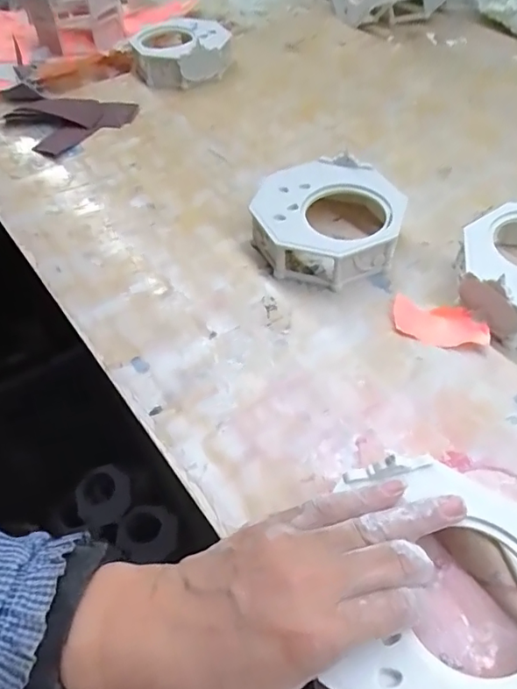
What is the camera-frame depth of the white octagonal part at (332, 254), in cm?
42.1
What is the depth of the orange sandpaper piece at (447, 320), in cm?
36.5
